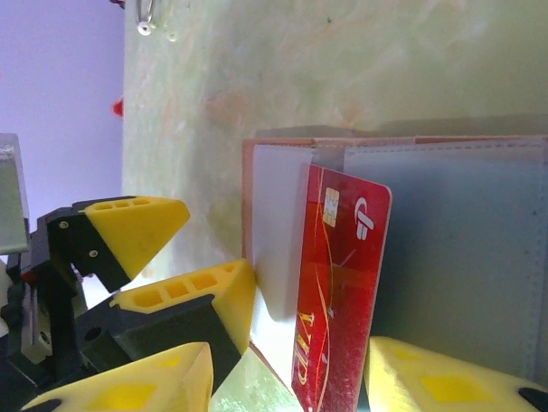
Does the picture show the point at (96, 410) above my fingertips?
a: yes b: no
b
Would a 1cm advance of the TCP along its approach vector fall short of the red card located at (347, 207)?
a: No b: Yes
b
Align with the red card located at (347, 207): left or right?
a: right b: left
a
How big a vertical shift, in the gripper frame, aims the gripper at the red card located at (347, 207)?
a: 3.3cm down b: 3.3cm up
b
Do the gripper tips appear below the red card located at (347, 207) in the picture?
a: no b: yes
b
